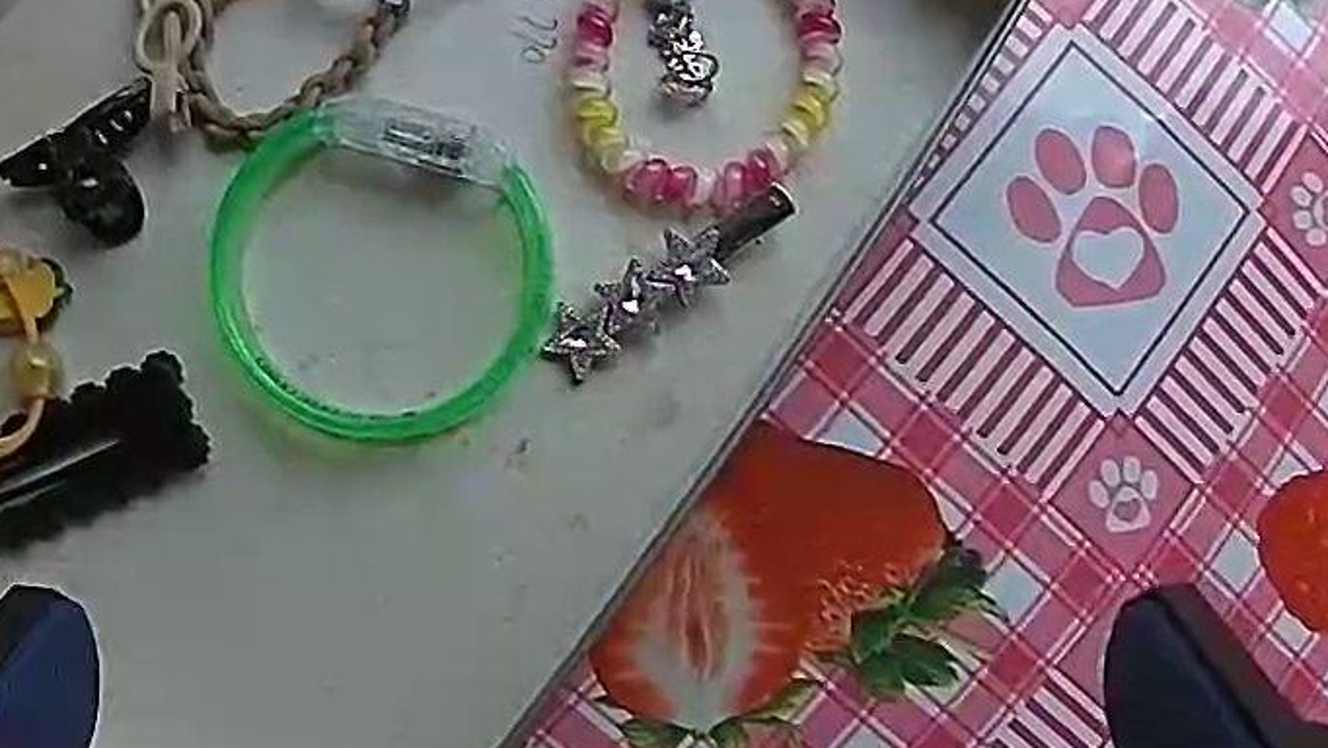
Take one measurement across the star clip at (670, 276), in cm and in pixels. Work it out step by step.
True size ≈ 6.6 cm
Opposite edges: (546, 362), (788, 195)
Size in the image = √((788 - 546)² + (362 - 195)²) = 294 px
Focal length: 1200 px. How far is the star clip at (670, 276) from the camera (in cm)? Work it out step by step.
Distance = focal length · true size / size in the image = 1200 · 6.6 / 294 = 26.9 cm
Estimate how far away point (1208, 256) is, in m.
0.281
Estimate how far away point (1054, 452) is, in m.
0.274
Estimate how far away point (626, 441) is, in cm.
27.0
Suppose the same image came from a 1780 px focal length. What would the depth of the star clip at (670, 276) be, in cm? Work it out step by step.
Distance = focal length · true size / size in the image = 1780 · 6.6 / 294 = 40.0 cm
